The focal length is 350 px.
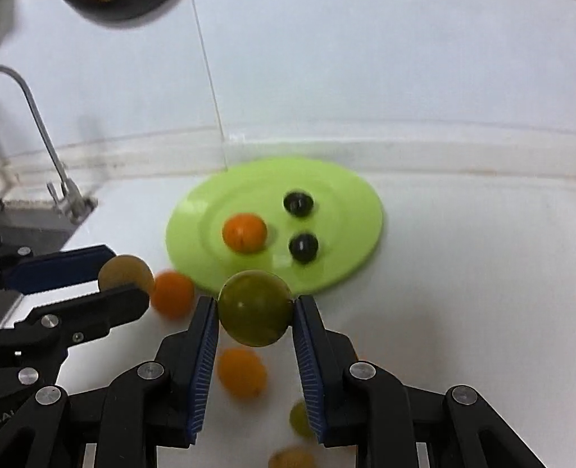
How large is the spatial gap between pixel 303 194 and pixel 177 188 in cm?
19.1

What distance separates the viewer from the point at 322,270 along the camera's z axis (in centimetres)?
28.9

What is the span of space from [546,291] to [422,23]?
0.298m

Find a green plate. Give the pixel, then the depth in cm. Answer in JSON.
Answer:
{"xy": [340, 208], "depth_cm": 35.6}

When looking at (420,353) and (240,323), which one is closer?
(240,323)

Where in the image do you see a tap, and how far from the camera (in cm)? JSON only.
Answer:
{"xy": [40, 126], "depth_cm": 35.0}

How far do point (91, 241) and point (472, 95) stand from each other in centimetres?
49.4

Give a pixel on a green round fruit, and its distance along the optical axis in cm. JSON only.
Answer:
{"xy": [254, 308], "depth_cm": 11.5}

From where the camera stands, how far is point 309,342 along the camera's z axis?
0.094 meters

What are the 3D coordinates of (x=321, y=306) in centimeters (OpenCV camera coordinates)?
(2.7, 5.9, 27.8)

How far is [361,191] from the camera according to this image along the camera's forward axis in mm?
360

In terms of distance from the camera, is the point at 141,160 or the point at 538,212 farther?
the point at 141,160

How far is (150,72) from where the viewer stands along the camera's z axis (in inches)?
15.19

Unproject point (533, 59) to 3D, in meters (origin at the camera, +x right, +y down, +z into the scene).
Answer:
(0.301, -0.198, 0.298)

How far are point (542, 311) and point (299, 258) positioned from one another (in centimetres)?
22.7

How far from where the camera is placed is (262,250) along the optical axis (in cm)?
32.7

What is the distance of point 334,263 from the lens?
0.956ft

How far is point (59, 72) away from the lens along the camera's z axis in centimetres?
39.1

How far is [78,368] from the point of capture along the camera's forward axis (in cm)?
23.9

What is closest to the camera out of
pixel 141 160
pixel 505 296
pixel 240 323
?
pixel 240 323
